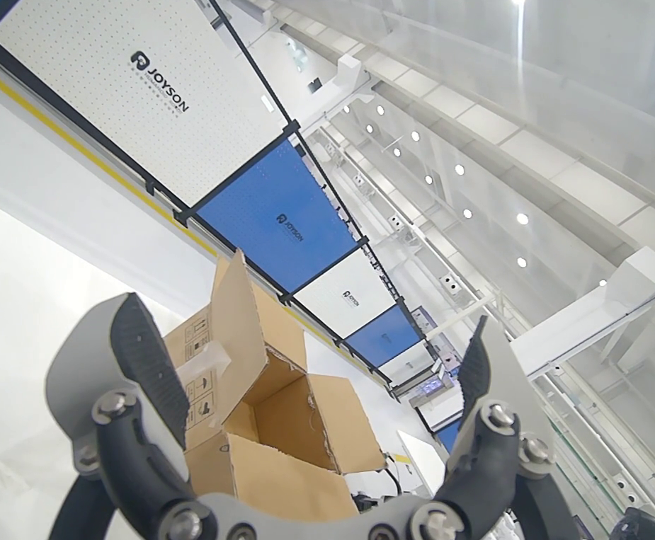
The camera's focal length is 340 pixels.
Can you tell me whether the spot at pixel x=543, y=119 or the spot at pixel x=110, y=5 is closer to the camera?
the spot at pixel x=110, y=5
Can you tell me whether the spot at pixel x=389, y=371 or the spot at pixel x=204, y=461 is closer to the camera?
the spot at pixel x=204, y=461
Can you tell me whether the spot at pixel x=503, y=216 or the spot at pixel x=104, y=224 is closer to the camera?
the spot at pixel x=104, y=224
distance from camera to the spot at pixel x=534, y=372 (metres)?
7.15 m
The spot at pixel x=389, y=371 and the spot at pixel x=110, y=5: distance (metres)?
6.08 m
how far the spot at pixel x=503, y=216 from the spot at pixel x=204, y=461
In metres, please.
9.96 m
